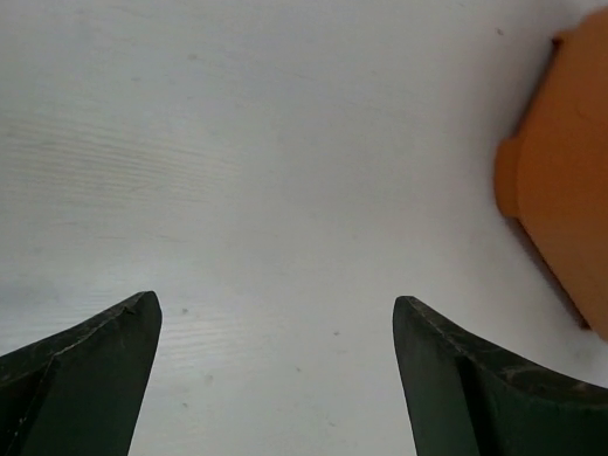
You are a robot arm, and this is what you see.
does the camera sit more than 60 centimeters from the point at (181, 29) No.
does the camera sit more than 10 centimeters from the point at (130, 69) Yes.
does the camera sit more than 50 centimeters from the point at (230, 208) No.
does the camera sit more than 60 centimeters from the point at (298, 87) No.
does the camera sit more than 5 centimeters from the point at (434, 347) Yes.
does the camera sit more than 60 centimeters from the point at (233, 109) No.
